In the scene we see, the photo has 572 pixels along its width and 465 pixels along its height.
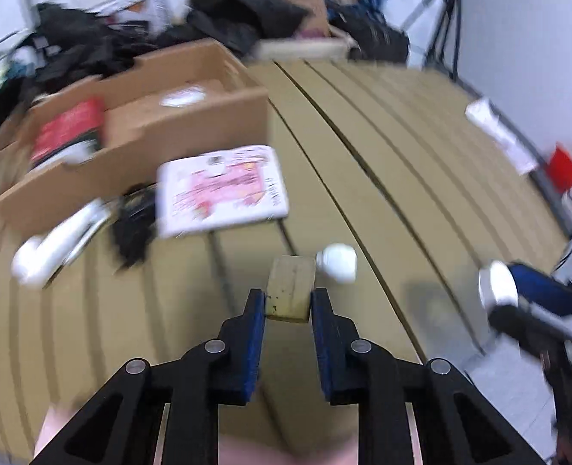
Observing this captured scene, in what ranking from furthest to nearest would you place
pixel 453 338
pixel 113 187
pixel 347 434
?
pixel 113 187
pixel 453 338
pixel 347 434

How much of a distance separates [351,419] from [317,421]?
25 mm

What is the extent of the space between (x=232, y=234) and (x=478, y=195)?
1.000 feet

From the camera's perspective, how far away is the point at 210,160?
0.22 meters

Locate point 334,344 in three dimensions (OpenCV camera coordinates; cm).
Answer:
(1.6, 3.6, 7.9)

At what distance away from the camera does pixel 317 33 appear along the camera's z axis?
21.03 inches

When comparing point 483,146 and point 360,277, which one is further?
point 483,146

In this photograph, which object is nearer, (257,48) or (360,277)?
(360,277)

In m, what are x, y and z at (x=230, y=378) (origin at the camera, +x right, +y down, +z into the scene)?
(-0.016, 0.042, 0.067)

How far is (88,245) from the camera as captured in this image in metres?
0.20

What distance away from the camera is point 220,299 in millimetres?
185

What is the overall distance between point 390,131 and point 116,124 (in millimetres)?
378

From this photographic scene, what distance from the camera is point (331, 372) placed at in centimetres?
6.8

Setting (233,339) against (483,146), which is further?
(483,146)

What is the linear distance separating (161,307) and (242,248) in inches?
3.16

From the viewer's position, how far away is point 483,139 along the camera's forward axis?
1.186ft

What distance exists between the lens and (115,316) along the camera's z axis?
0.549 feet

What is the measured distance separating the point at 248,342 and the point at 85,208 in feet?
0.70

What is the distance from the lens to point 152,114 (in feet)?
0.99

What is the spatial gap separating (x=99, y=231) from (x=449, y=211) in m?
0.36

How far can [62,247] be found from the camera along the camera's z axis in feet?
0.57

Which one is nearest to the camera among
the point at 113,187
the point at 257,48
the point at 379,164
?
the point at 113,187

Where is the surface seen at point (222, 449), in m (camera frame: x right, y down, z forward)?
(-0.041, 0.142, 0.125)
